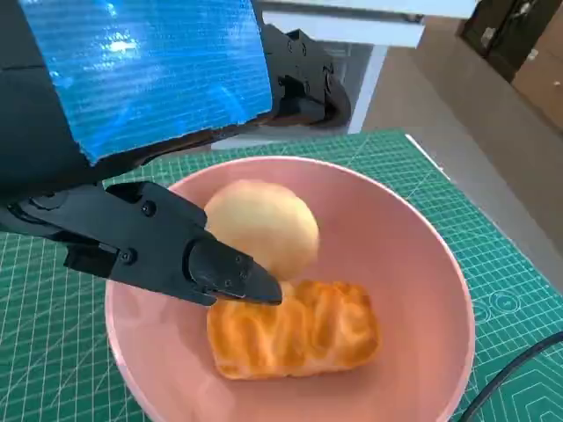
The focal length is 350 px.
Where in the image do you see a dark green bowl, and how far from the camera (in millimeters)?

I'd need a view that shows the dark green bowl, and this one doesn't.

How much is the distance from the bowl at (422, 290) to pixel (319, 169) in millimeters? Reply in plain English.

They're about 114mm apart.

